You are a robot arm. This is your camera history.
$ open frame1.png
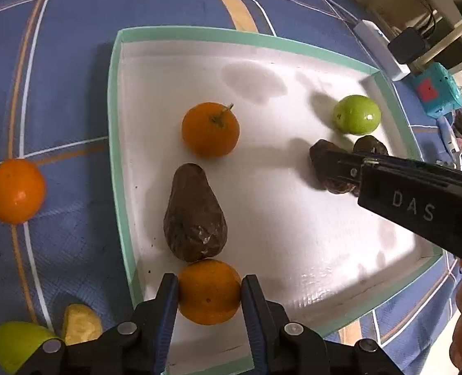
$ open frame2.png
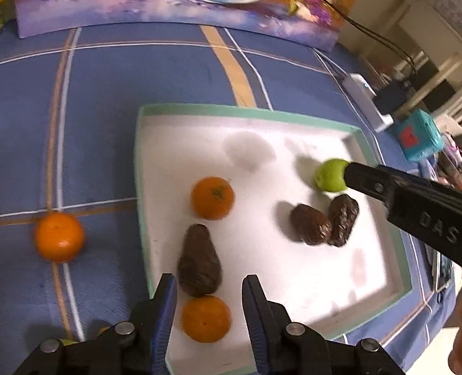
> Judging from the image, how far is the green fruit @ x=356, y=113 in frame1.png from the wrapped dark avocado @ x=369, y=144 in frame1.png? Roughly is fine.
It's about 3 centimeters.
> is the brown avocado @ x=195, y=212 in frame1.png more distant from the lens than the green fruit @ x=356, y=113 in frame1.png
nope
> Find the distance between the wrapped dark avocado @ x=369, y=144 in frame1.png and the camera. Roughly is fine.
19 centimeters, roughly.
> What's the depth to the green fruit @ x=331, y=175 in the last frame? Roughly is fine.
Depth: 25 centimeters.
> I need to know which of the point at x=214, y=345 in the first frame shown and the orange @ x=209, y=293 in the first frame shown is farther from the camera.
I'd go with the point at x=214, y=345 in the first frame shown.
